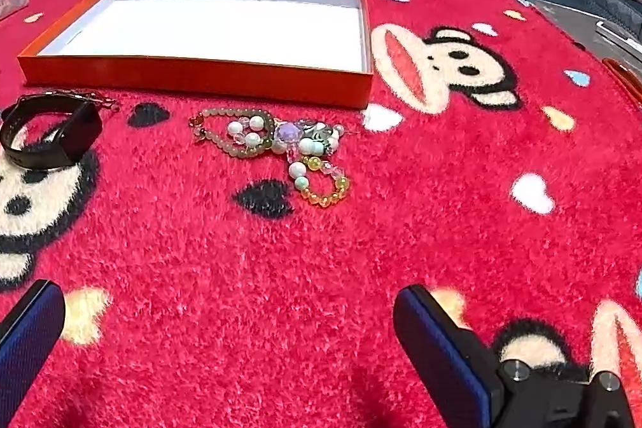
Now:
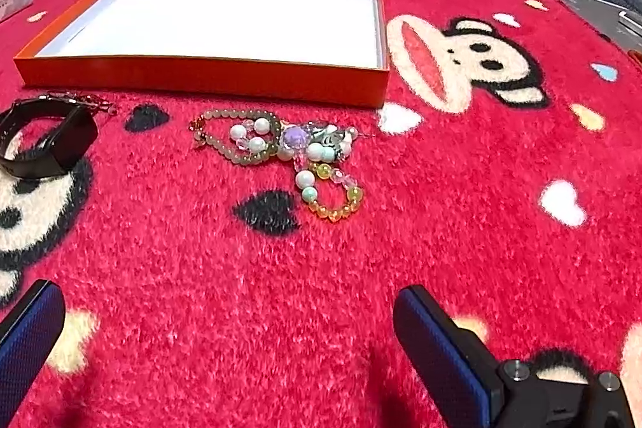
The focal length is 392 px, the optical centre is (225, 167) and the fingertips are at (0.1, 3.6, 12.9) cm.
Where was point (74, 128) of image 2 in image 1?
[81, 122]
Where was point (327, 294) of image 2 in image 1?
[320, 268]
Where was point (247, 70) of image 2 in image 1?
[242, 72]
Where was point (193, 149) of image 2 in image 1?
[193, 143]
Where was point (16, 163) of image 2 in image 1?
[24, 154]
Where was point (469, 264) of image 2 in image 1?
[446, 244]
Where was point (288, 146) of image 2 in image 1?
[282, 141]
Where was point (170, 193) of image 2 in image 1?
[173, 182]
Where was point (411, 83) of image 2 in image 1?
[393, 87]
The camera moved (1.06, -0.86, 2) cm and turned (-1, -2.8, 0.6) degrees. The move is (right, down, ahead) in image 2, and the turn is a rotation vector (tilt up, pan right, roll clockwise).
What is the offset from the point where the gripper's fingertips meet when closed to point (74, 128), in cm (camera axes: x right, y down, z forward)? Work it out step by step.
In image 1: (81, 122)
Lens distortion: small
With the camera's turn undone = (81, 122) rotated by (1, 2.8, -0.6) degrees = (102, 117)
Disparity in x = 102 - 74 = 28 px
Pixels from centre = 102 - 225 = -123 px
Depth = (focal length × move right - pixels from centre × move ahead) / disparity = (392 × 1.06 - (-123) × 2) / 28 = (415.52 - (-246)) / 28 = 661.52 / 28 = 23.6 cm
Right of the camera ≈ -9.6 cm
Down from the camera ≈ -2.5 cm
From the fingertips = (right, down, depth) - fingertips = (-9.6, -2.5, 23.6) - (0.1, 3.6, 12.9) = (-9.7, -6.1, 10.7) cm
Would the fingertips close on that exact spot? no
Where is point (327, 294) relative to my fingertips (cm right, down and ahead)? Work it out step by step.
In image 1: (320, 268)
Lens distortion: small
With the camera's turn undone = (320, 268) rotated by (1, 2.8, -0.6) degrees = (341, 261)
Disparity in y = 261 - 294 = -33 px
Pixels from centre = 261 - 167 = 94 px
Depth = (focal length × move down - pixels from centre × move ahead) / disparity = (392 × (-0.86) - 94 × 2) / (-33) = (-337.12 - 188) / (-33) = -525.12 / (-33) = 15.9 cm
Right of the camera ≈ 4.4 cm
Down from the camera ≈ 5.5 cm
From the fingertips = (right, down, depth) - fingertips = (4.4, 5.5, 15.9) - (0.1, 3.6, 12.9) = (4.3, 1.9, 3.0) cm
Would the fingertips close on that exact spot? no
